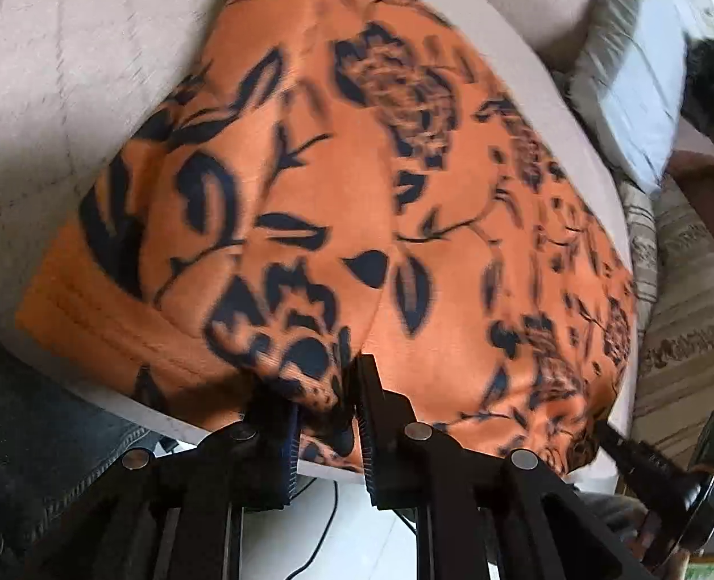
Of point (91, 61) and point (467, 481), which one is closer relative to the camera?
point (467, 481)

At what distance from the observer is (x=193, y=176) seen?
3.00 inches

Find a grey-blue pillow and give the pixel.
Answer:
(635, 99)

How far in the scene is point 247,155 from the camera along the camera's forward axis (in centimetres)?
8.3

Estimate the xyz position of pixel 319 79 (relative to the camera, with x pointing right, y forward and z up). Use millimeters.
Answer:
(-12, 108, 74)

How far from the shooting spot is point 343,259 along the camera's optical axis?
0.106 meters

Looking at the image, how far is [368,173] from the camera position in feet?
0.389

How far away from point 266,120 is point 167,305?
0.185 feet

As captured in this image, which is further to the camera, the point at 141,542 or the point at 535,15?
the point at 535,15

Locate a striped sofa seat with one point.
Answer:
(703,309)

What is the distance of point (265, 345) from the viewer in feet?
0.266

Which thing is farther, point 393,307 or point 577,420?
point 577,420

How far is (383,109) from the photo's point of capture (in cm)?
13.3

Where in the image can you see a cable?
(323, 537)

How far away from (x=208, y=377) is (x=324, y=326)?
0.037 meters

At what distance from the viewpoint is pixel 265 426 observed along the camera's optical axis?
8.0cm

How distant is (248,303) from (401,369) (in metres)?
0.074

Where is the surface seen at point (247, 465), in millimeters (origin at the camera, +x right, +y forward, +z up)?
(-24, 68, -39)

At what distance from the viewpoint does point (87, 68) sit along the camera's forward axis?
0.091 metres

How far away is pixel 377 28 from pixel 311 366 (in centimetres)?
15.2
